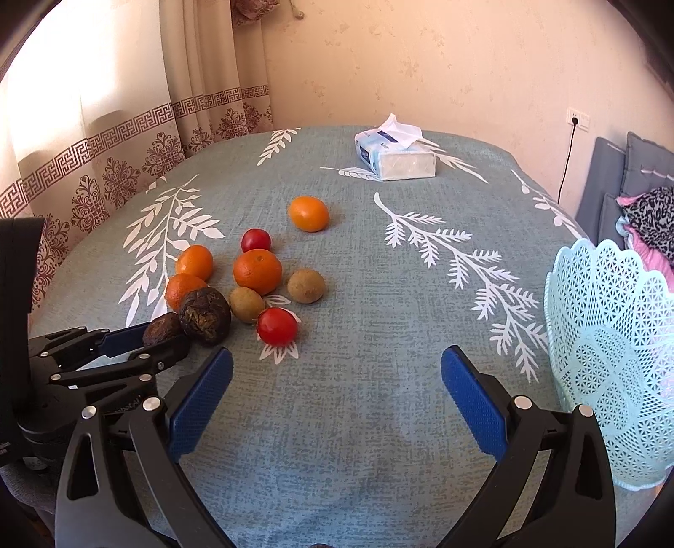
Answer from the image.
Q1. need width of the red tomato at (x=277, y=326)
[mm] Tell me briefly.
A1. Somewhere near 28 mm.

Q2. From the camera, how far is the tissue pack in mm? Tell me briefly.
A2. Depth: 329 mm.

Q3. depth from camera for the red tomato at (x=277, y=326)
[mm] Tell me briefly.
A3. The camera is 164 mm from the red tomato at (x=277, y=326).

